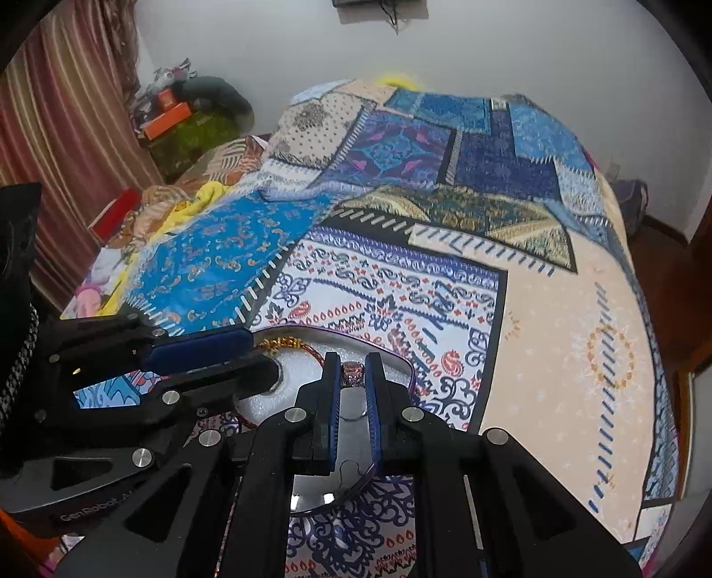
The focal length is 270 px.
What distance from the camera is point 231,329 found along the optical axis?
0.415 ft

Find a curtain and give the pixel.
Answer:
(58,146)

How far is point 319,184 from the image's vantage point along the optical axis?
0.39 metres

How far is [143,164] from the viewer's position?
1269mm

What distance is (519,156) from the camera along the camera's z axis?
1.319ft

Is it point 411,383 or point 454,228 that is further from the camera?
point 454,228

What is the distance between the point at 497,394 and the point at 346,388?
0.301 ft

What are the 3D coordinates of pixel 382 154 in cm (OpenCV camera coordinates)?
(6.2, -24.3, 43.5)

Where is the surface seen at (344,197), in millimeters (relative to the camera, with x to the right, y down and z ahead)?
(-3, -111, 302)

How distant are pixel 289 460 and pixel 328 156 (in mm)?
496

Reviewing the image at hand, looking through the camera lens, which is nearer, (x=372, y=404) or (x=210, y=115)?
(x=372, y=404)

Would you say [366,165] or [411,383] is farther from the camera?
[366,165]

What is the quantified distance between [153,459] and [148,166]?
6.440ft

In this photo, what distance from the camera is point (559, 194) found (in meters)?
0.34

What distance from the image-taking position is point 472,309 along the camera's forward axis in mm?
175

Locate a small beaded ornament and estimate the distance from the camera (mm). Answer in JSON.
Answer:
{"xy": [353, 373], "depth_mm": 129}

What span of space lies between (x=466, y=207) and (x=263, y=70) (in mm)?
1573

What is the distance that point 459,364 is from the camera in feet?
0.51

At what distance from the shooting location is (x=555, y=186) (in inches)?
13.70
